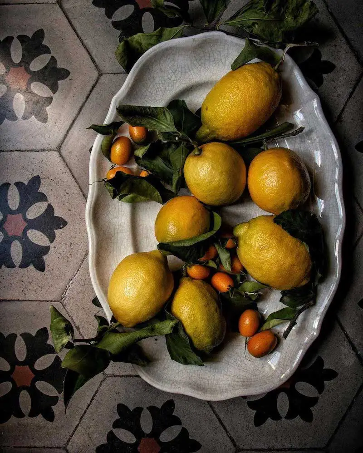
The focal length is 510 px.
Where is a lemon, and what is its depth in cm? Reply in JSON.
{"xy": [240, 103], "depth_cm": 48.1}
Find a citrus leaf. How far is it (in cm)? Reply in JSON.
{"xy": [133, 337], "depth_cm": 50.0}
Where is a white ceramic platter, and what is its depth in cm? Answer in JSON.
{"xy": [138, 219], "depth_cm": 55.9}
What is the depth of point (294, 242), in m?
0.490
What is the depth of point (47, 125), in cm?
62.2
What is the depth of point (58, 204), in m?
0.622
